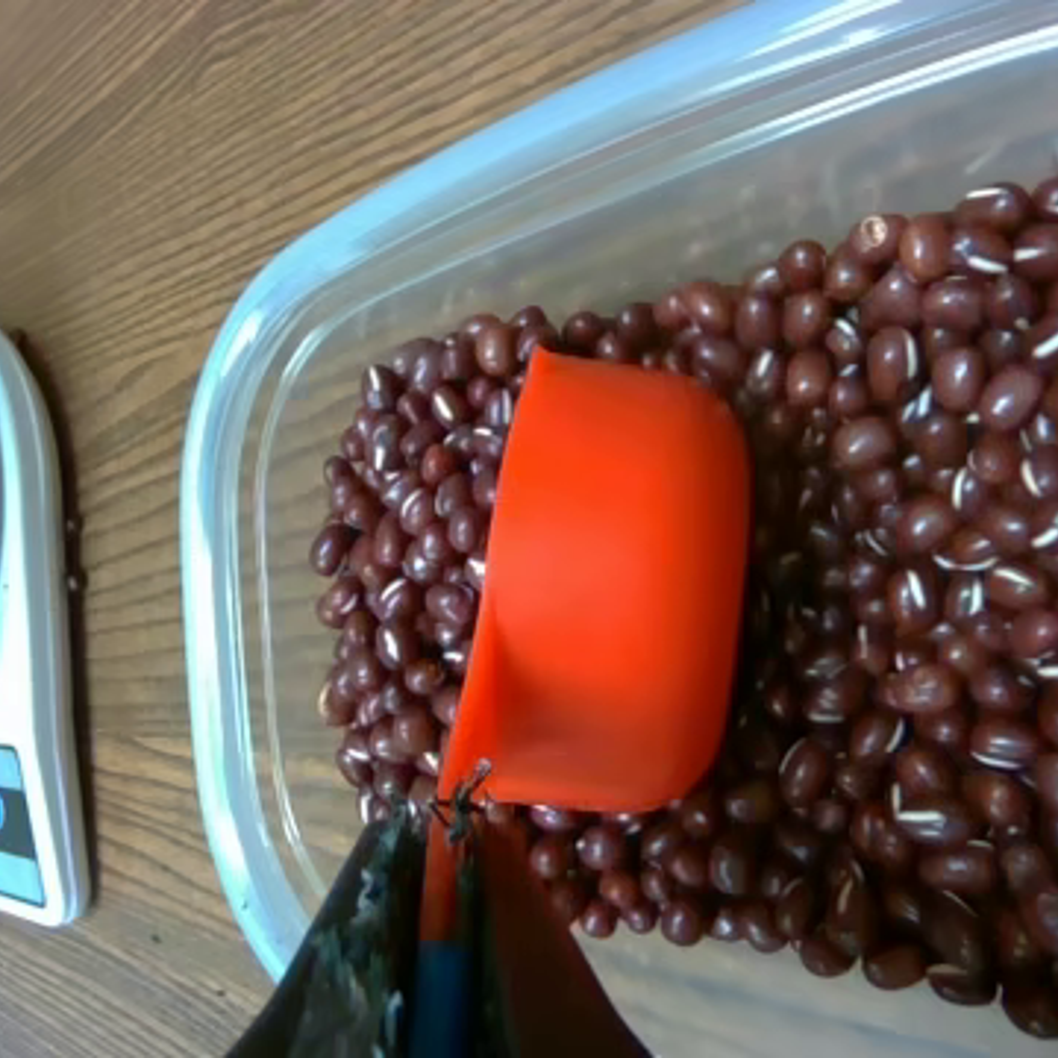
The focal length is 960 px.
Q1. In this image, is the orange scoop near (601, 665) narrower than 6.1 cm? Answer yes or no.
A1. yes

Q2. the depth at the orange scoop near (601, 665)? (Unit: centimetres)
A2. The camera sees the orange scoop near (601, 665) at a depth of 10.9 cm.

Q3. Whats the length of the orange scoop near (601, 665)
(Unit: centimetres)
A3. The span of the orange scoop near (601, 665) along its longest direction is 5.4 cm.

